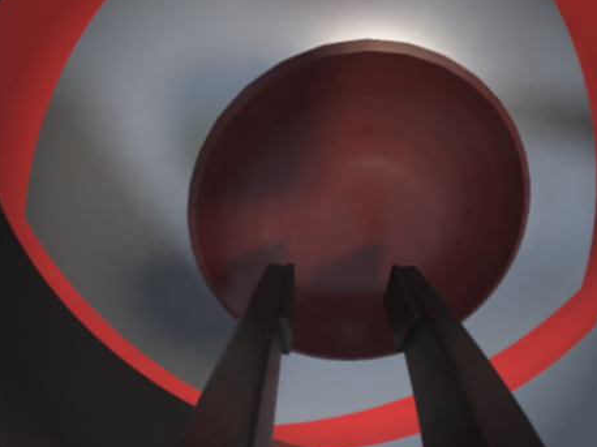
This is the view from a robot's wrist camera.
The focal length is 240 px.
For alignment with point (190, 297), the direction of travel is left.
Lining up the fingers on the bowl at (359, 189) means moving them 6 mm right and 25 mm up.
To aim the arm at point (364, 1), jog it 7 mm right and 93 mm up.
